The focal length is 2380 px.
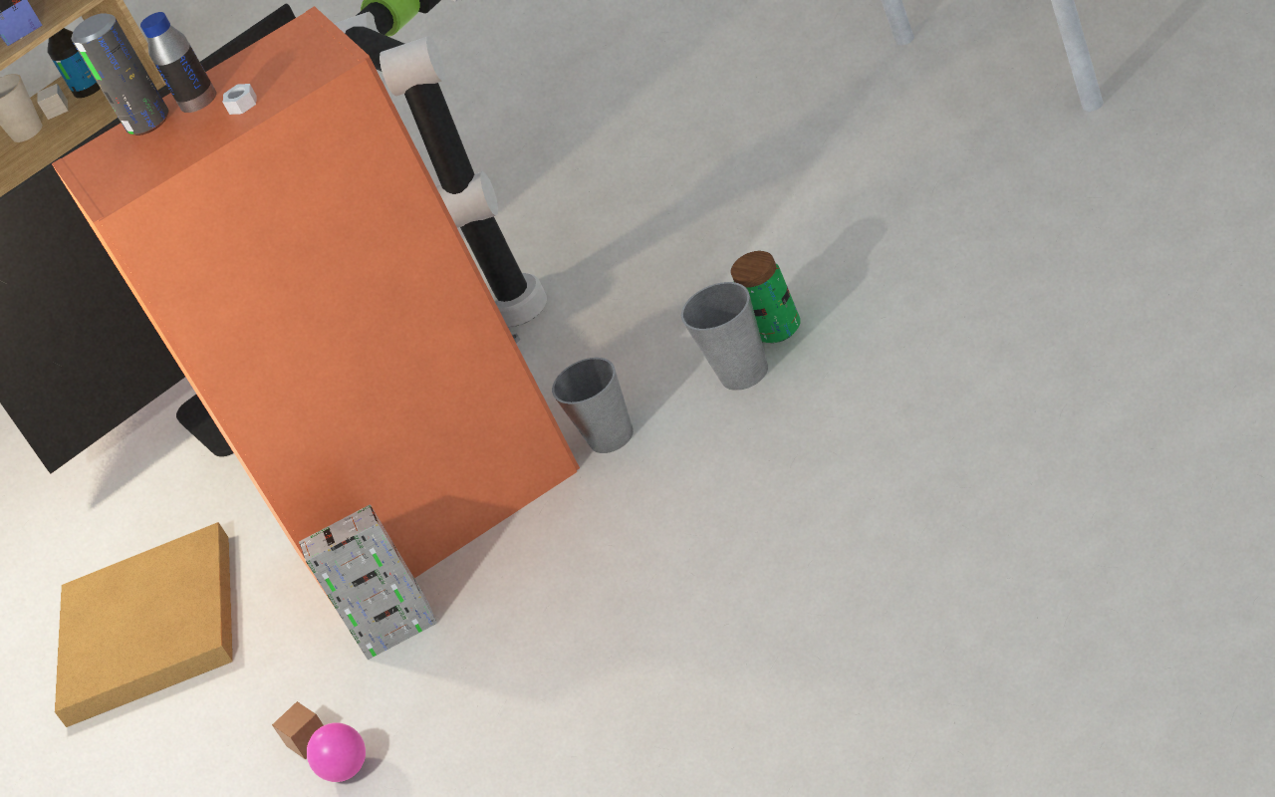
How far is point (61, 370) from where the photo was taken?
3.183m

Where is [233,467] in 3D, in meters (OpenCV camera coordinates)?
(-0.553, 0.095, 3.263)

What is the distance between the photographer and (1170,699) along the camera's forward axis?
2.387 metres

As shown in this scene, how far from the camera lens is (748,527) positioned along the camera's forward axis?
2800mm

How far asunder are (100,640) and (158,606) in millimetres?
85

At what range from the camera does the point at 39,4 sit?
13.493 feet

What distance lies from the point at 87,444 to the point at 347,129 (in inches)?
32.68

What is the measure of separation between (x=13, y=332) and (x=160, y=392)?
0.780 feet

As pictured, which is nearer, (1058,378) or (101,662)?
(1058,378)

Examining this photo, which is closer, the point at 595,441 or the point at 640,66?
the point at 595,441

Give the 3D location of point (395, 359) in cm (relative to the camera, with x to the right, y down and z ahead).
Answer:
(-28.3, -4.6, 279.5)

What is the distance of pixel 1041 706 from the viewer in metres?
2.440

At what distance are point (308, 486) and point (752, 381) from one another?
1.883 ft

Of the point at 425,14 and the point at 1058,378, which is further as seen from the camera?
the point at 425,14

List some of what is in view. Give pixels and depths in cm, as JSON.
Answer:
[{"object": "cube", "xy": [297, 727], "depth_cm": 275.9}, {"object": "jar", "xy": [767, 295], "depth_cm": 298.7}]

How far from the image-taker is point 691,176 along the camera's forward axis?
3.394 meters

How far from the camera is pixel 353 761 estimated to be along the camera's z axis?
2.691 metres

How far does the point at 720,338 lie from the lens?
2.928m
